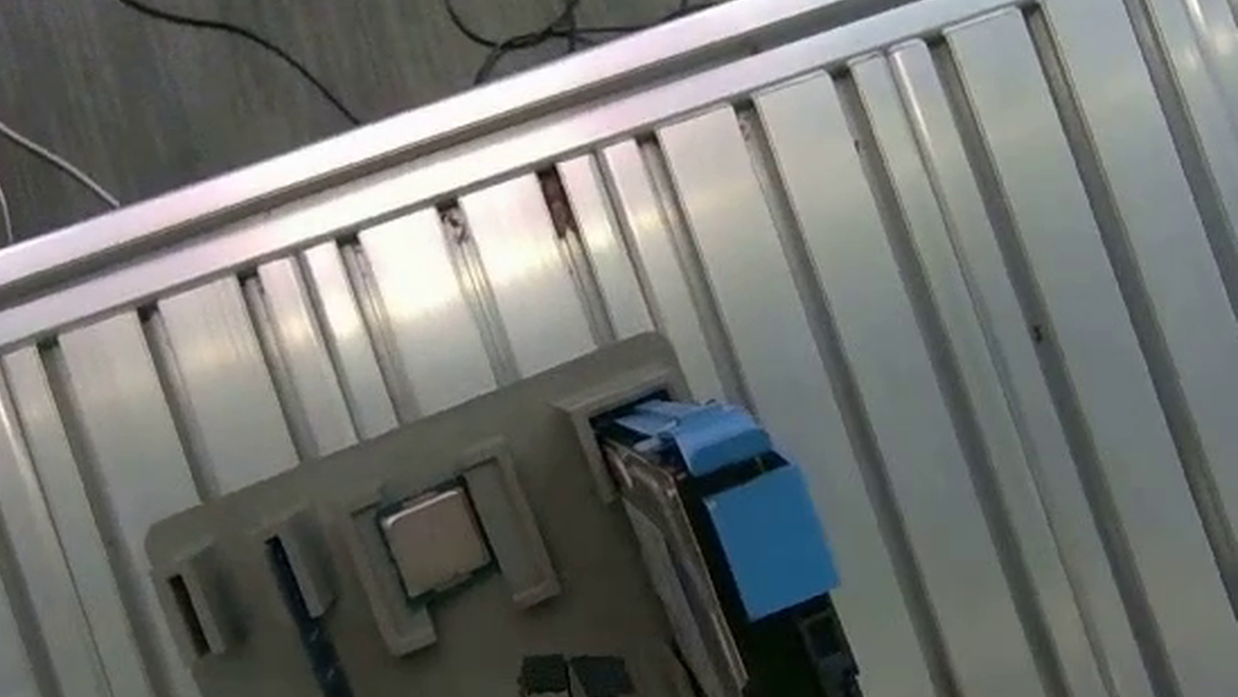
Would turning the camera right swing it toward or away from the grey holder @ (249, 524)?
Away from.
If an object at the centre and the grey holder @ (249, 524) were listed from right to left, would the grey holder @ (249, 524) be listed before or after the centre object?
After.
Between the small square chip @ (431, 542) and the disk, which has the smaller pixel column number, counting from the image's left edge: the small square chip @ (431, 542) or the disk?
The small square chip.
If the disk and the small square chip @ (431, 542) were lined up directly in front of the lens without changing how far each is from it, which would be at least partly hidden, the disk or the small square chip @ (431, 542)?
The small square chip.
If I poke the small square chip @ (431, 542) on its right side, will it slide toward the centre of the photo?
No.
